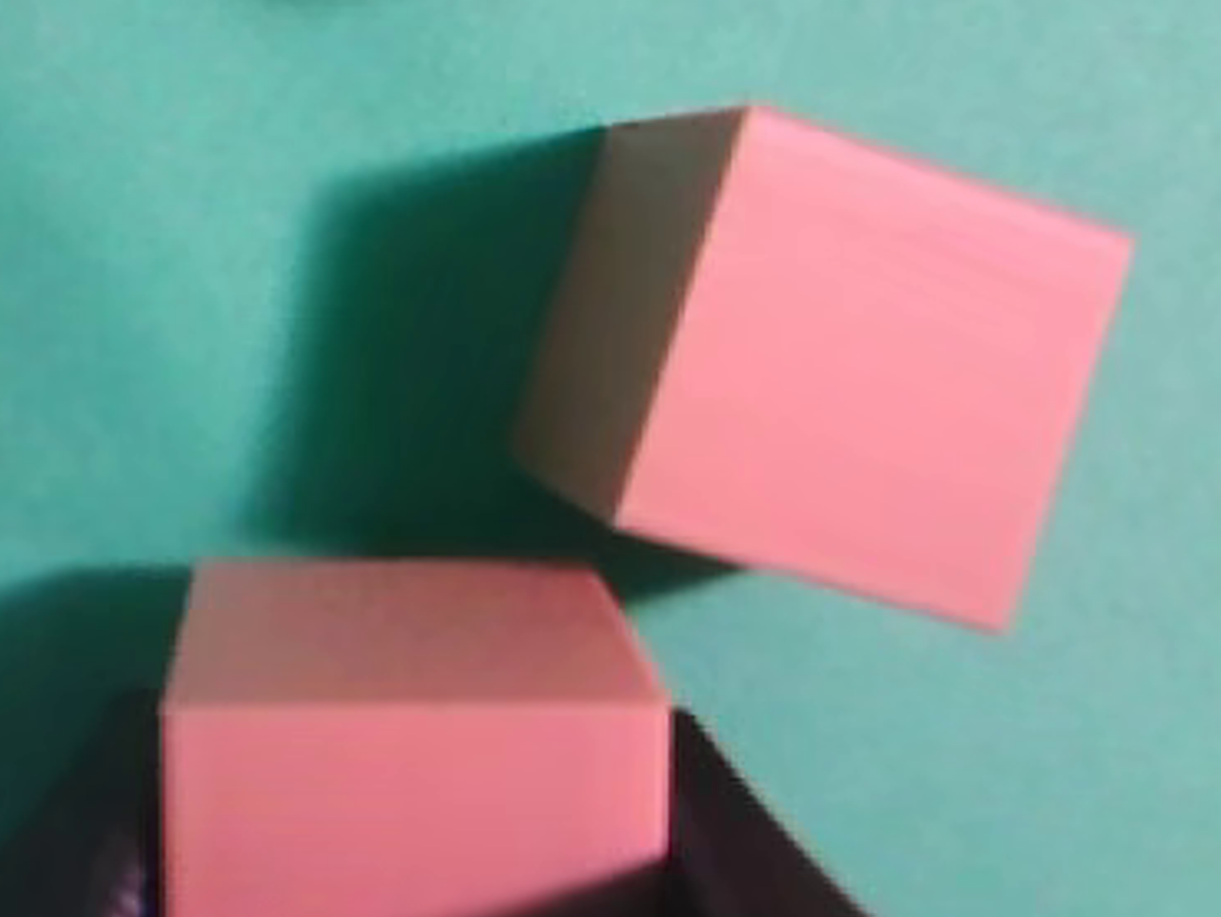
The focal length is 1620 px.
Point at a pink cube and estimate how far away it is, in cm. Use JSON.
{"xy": [815, 362], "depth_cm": 11.0}
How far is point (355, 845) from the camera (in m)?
0.094
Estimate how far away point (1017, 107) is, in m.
0.143
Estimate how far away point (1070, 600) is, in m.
0.149
